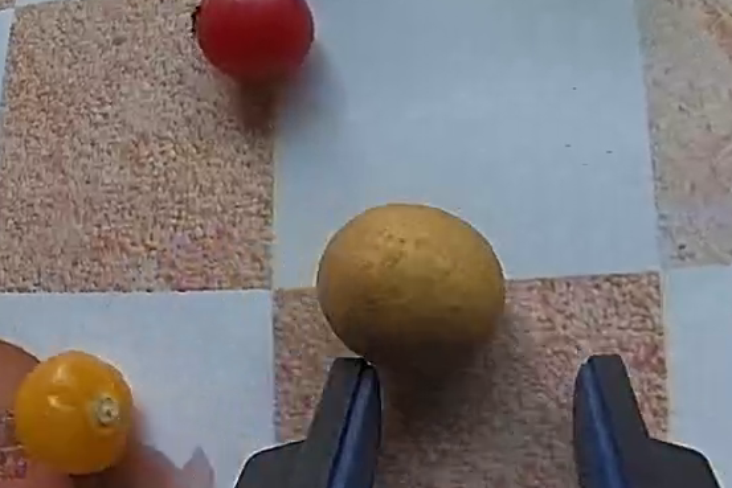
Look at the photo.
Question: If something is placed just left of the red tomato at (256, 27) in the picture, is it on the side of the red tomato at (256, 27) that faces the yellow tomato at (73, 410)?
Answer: yes

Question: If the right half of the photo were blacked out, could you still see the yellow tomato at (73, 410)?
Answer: yes

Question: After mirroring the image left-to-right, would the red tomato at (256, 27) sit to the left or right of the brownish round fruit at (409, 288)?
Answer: right

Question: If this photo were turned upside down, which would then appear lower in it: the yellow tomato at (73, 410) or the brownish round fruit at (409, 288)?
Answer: the brownish round fruit

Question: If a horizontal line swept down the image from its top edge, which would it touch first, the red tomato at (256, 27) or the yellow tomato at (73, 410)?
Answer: the red tomato

